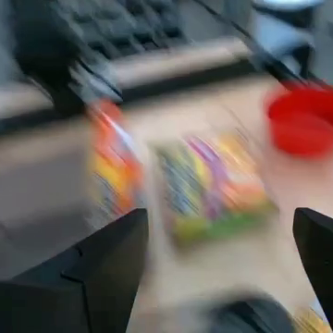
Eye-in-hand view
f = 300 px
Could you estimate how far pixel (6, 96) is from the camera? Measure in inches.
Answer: Approximately 23.6 inches.
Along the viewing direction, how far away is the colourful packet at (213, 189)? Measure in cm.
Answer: Approximately 30.7 centimeters.
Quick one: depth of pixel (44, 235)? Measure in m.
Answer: Approximately 0.342 meters.
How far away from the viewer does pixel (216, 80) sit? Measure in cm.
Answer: Approximately 53.2 centimeters.
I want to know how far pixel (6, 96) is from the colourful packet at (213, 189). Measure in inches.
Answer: Approximately 19.1 inches.
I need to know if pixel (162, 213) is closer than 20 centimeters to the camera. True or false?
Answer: False.
